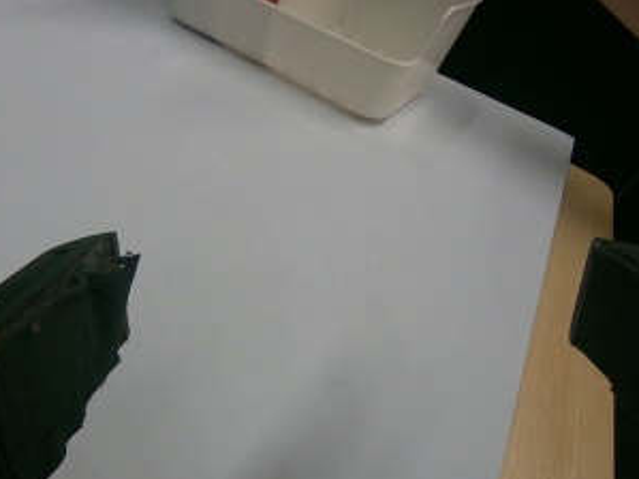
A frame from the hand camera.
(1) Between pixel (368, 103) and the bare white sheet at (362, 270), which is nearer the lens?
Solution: Looking at the bare white sheet at (362, 270) and pixel (368, 103), what sits nearer the lens is the bare white sheet at (362, 270).
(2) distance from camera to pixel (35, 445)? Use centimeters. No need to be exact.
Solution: Pixel (35, 445) sits 6 centimeters from the camera.
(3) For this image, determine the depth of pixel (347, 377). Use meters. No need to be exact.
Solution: From where the picture was taken, pixel (347, 377) is about 0.19 meters away.
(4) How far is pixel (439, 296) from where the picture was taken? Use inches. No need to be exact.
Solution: Pixel (439, 296) sits 9 inches from the camera.
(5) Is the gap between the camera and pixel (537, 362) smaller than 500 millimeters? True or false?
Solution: True
